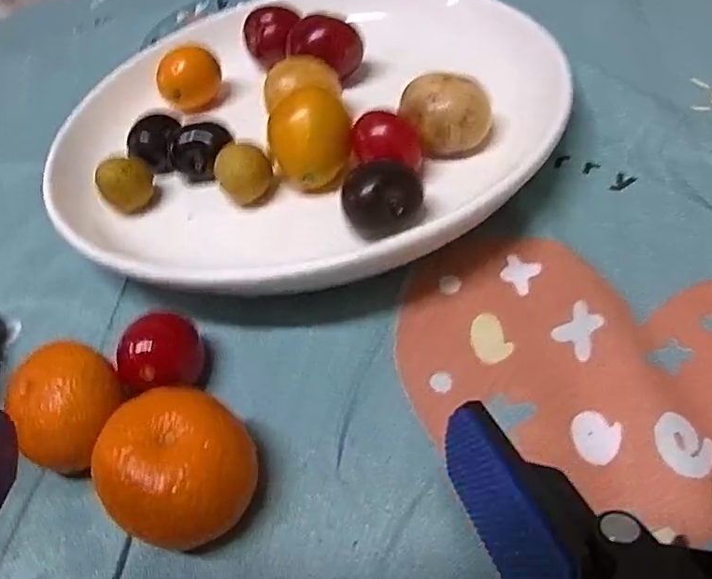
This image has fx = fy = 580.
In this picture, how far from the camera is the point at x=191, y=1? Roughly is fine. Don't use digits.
seventeen inches

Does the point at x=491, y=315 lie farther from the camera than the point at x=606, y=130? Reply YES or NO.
NO

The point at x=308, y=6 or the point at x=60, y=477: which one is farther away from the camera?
the point at x=308, y=6

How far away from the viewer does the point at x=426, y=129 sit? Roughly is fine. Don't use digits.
nine inches

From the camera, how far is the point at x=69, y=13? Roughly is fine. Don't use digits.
twenty inches

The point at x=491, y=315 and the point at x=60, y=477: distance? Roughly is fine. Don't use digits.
six inches

